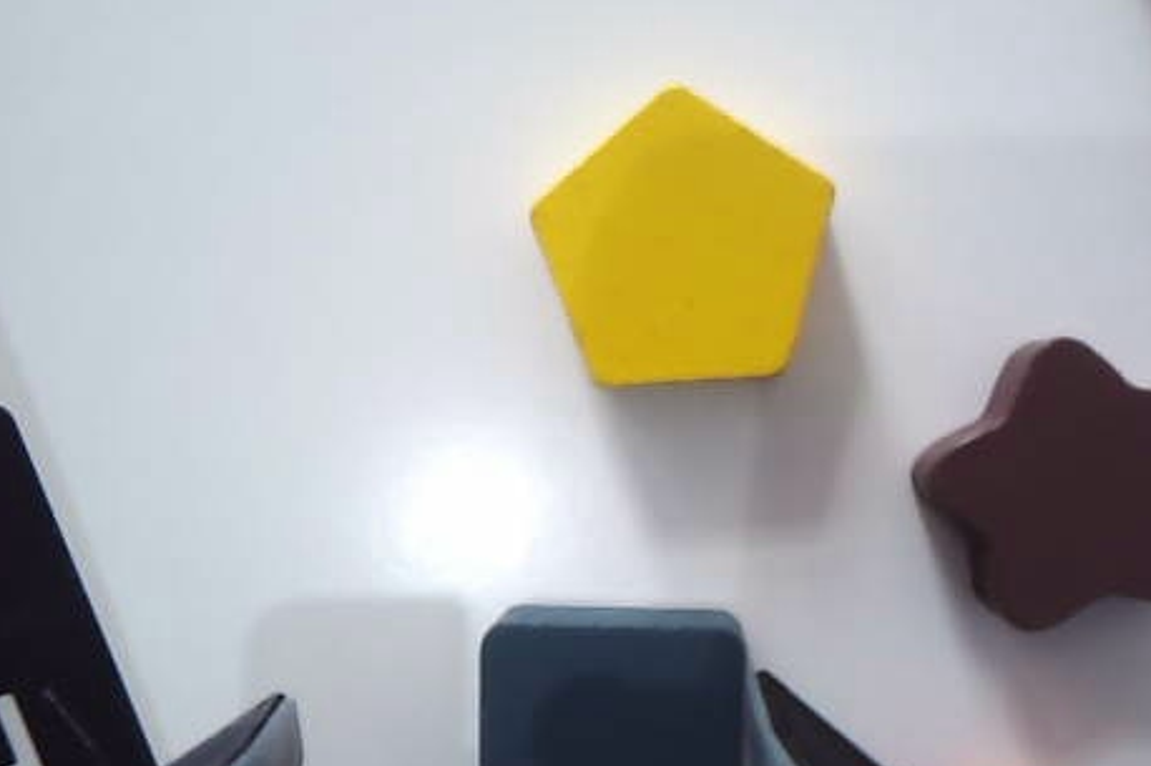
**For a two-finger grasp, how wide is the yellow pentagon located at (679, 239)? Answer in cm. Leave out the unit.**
3.3

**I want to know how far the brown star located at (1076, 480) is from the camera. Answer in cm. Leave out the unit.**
13.1

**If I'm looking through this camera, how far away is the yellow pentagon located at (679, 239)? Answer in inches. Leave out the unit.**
5.2

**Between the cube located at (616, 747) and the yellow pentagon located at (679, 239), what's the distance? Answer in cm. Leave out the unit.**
6.1

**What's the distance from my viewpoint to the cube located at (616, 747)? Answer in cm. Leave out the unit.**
13.9

